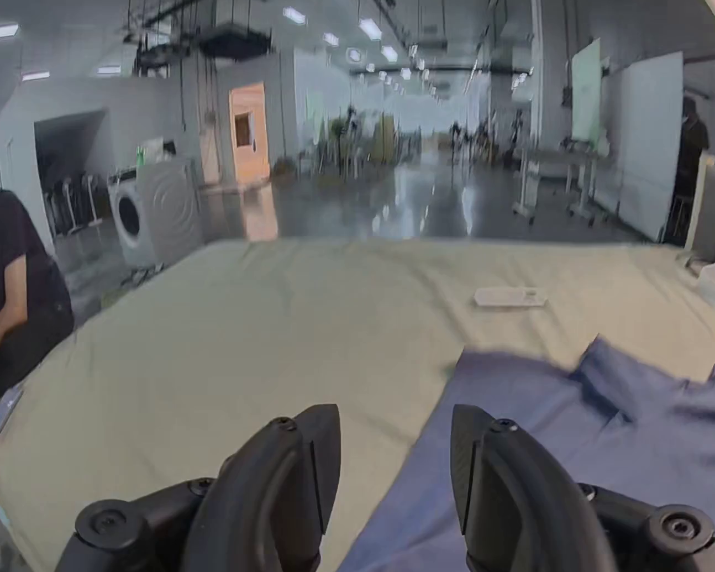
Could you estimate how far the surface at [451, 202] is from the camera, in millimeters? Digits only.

3648

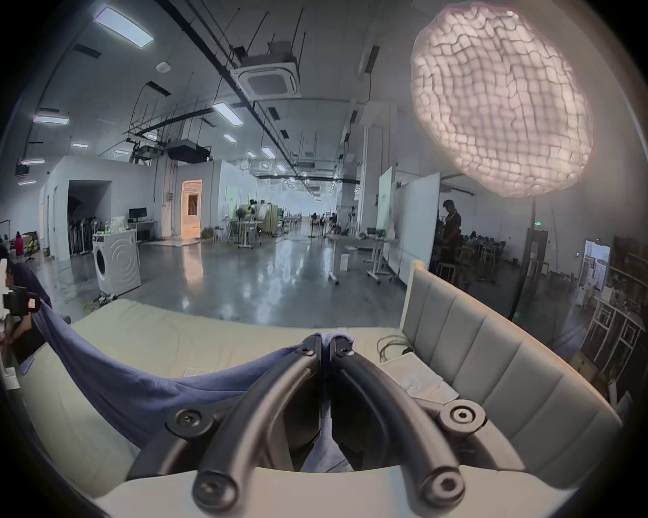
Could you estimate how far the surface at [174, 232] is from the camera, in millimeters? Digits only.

6071

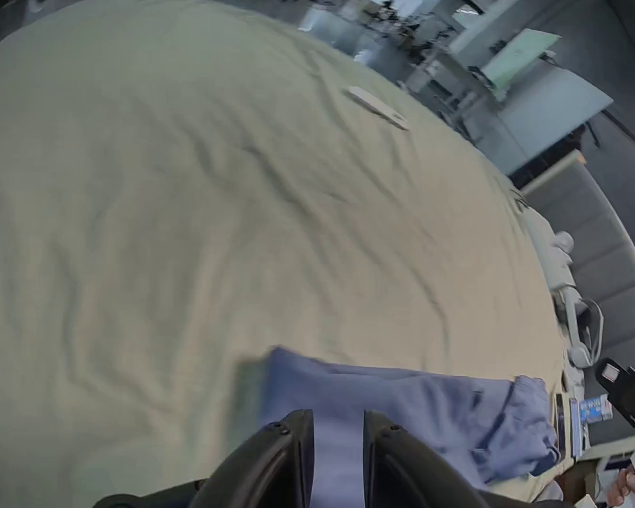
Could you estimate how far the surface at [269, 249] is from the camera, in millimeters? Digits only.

237

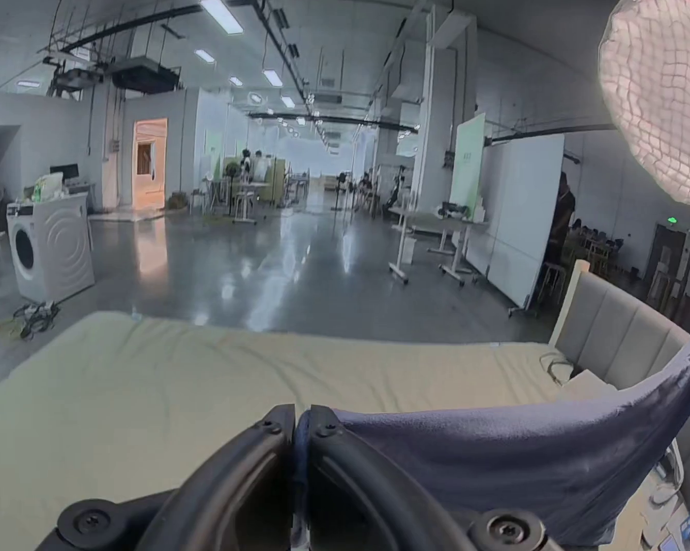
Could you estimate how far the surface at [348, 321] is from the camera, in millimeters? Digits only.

2177

